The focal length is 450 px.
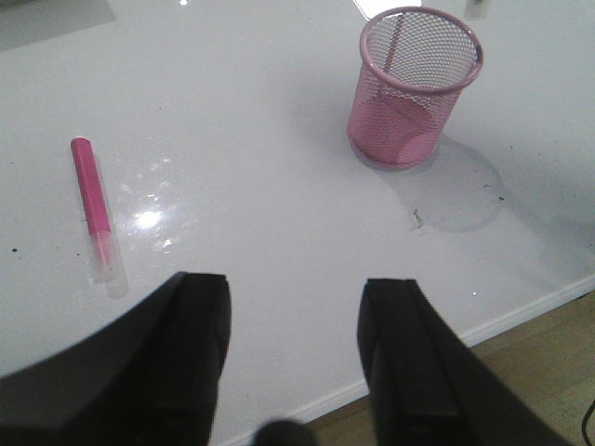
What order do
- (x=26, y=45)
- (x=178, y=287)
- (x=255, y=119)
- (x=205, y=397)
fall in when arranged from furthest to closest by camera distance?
(x=26, y=45), (x=255, y=119), (x=178, y=287), (x=205, y=397)

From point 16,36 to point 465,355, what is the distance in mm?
529

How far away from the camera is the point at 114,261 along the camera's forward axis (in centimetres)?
34.6

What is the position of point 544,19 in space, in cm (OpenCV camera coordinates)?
(26.5, -19.7, 49.5)

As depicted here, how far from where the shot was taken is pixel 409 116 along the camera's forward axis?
0.337 m

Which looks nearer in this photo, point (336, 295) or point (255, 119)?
point (336, 295)

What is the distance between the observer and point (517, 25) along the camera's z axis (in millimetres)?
490

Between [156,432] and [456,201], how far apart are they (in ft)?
1.129

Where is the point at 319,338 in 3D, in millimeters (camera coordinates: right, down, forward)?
(15, 96, 323)

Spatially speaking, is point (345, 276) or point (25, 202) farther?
point (25, 202)

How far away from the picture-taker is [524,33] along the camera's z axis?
19.04 inches

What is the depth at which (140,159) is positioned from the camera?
393mm

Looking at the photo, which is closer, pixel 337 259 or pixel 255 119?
pixel 337 259

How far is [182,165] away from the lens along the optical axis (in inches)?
15.38

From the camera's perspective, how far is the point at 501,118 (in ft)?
1.400

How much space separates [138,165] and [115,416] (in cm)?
34.2

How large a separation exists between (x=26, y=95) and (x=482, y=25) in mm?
459

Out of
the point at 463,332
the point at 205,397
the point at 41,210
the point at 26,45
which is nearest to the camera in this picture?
the point at 205,397

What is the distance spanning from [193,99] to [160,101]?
0.101 ft

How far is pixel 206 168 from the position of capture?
390mm

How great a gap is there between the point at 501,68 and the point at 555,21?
102 mm

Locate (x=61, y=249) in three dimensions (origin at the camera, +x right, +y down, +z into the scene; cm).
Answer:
(-18.0, 3.6, 35.0)

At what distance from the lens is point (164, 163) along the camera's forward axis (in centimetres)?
39.1
